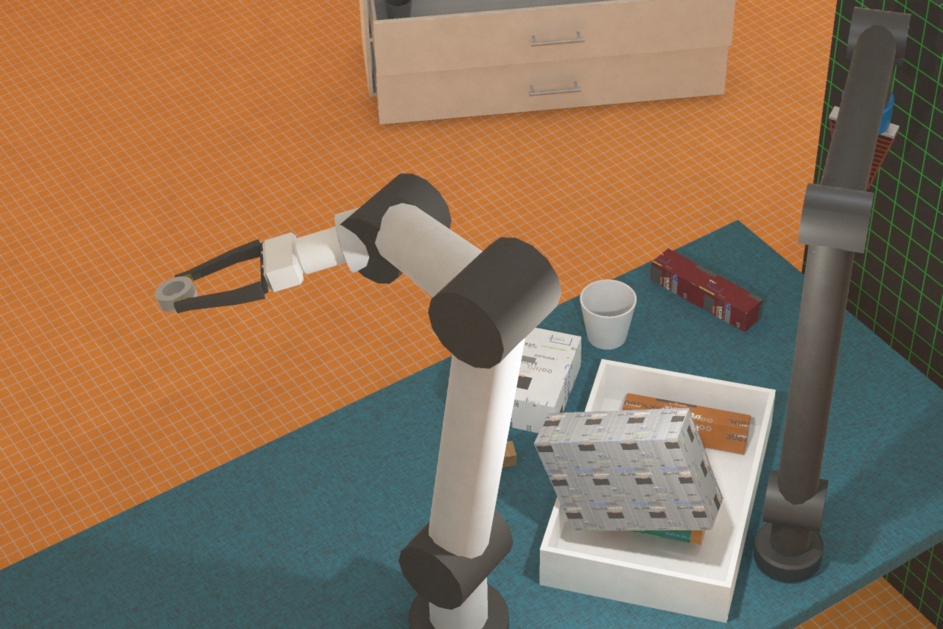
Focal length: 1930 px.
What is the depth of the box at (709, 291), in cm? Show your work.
Actual span ≈ 19.5 cm
Edge pixels: (652, 261), (759, 318)
Apparent span = √((759 - 652)² + (318 - 261)²) = 121 px
Distance from the camera = focal length · actual span / apparent span = 1930 · 19.5 / 121 = 311.0 cm
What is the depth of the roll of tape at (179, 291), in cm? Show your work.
Actual span ≈ 5.1 cm
Edge pixels: (158, 302), (193, 285)
Apparent span = √((193 - 158)² + (302 - 285)²) = 39 px
Distance from the camera = focal length · actual span / apparent span = 1930 · 5.1 / 39 = 252.4 cm
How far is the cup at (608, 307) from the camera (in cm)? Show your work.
Actual span ≈ 10.8 cm
Edge pixels: (608, 280), (608, 349)
Apparent span = 349 - 280 = 69 px
Distance from the camera = focal length · actual span / apparent span = 1930 · 10.8 / 69 = 302.1 cm
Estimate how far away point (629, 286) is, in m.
2.984
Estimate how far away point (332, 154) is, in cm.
458.5
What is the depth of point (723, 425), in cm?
280.0
